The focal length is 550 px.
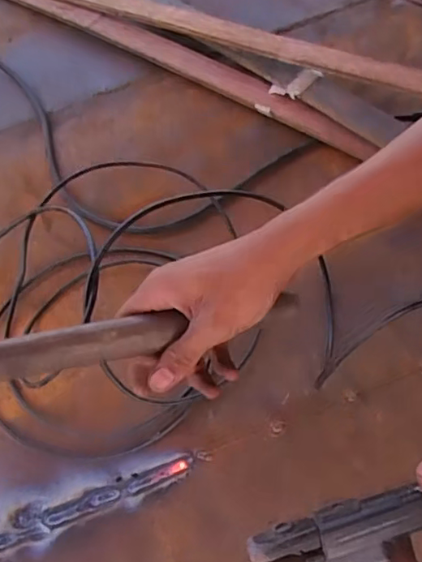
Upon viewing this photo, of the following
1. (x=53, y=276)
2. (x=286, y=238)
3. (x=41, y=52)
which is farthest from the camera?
(x=41, y=52)

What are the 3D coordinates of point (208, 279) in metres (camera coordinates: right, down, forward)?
(0.000, -0.001, 0.366)

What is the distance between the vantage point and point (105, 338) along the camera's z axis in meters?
0.368

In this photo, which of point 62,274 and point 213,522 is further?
point 62,274

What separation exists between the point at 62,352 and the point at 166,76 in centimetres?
39.1

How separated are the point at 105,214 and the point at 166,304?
0.812 feet

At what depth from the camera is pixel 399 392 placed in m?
0.462

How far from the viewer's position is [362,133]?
1.797 feet

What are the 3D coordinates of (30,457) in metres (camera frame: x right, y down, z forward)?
(-0.152, 0.150, 0.475)

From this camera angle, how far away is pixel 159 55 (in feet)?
2.107

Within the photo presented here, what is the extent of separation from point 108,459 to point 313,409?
177mm

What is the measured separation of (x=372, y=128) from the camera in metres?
0.546

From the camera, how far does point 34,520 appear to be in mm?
452

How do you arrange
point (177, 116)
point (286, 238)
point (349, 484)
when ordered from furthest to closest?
point (177, 116) → point (349, 484) → point (286, 238)

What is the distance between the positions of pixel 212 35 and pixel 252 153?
0.471ft

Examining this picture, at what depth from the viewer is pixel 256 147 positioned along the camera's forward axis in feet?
1.918

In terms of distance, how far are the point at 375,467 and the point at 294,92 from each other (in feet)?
1.244

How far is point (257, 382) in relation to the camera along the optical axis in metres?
0.476

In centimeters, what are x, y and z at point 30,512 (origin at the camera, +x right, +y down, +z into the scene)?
(-14.6, 18.9, 45.5)

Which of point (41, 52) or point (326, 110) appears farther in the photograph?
point (41, 52)

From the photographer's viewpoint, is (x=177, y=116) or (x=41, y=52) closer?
(x=177, y=116)

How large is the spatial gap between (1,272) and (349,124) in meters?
0.379

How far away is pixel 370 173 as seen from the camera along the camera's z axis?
33.5cm
